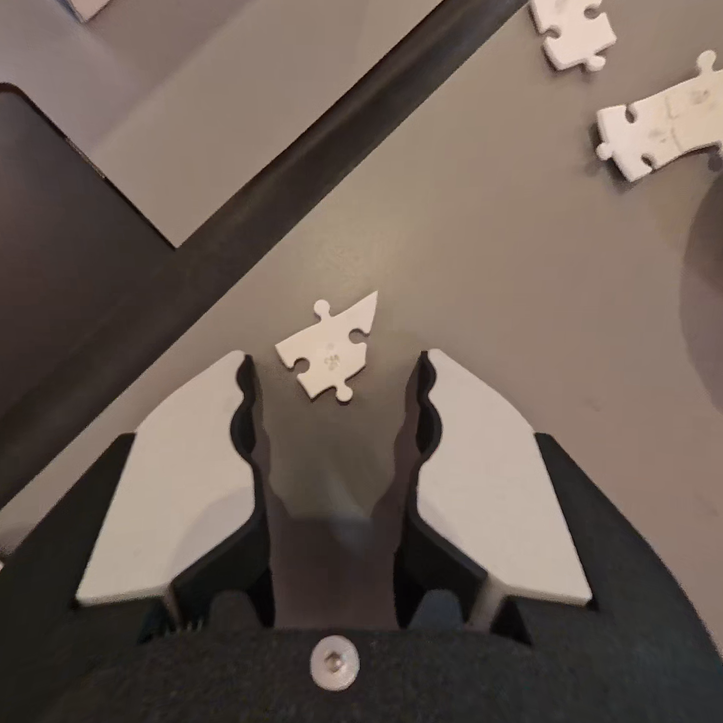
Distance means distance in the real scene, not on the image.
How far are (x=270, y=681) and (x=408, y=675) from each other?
0.054ft

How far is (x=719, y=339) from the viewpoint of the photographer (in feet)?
0.504

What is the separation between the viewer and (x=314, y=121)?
0.154 metres

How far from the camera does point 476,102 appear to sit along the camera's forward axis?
0.158m

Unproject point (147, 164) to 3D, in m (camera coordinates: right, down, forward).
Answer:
(-0.081, -0.072, 0.149)

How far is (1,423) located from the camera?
0.444 ft

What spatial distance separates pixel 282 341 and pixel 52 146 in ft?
0.372

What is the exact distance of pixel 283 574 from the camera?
0.446ft

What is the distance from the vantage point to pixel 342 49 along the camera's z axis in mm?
157

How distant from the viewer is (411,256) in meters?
0.151

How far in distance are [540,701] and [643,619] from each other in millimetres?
23

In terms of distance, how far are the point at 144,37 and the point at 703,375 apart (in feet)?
0.790

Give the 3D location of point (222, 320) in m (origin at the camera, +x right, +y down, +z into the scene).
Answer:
(-0.052, -0.015, 0.144)

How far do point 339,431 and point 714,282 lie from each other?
147 mm

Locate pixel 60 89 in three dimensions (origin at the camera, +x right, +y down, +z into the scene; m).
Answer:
(-0.114, -0.101, 0.150)

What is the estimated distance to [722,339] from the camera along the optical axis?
15.4cm

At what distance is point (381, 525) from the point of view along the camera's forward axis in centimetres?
14.0

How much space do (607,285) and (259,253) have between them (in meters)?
0.127
